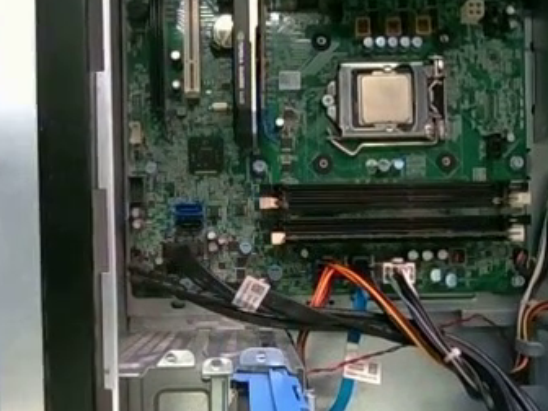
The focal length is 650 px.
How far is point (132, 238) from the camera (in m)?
0.394
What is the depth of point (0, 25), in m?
0.411
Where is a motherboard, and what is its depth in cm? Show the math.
Location: (325, 61)
Opposite edges: (126, 97), (525, 97)
Span in the image = 525 − 126 = 399 px
True span ≈ 24.4 cm
Depth = focal length × true span ÷ span in the image = 650 × 24.4 ÷ 399 = 39.7 cm
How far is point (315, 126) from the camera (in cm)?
39.4
